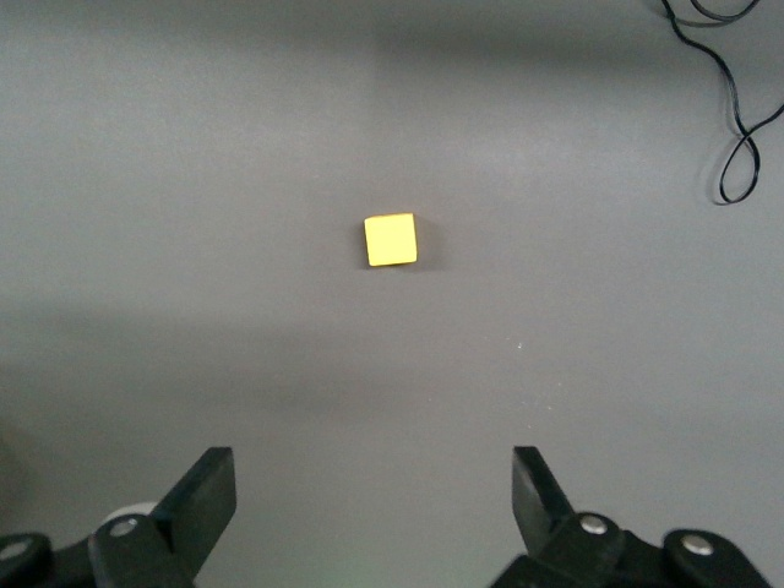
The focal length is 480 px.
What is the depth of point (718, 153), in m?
0.513
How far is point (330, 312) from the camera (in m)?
0.569
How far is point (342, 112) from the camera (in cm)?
52.7
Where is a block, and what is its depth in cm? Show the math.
Location: (390, 233)
Edge pixels: (366, 242), (416, 237)
Size in pixels = √((416 − 366)² + (242 − 237)²) = 50 px
True size ≈ 5.3 cm
Depth = focal length × true size / size in pixels = 480 × 5.3 / 50 = 50.9 cm
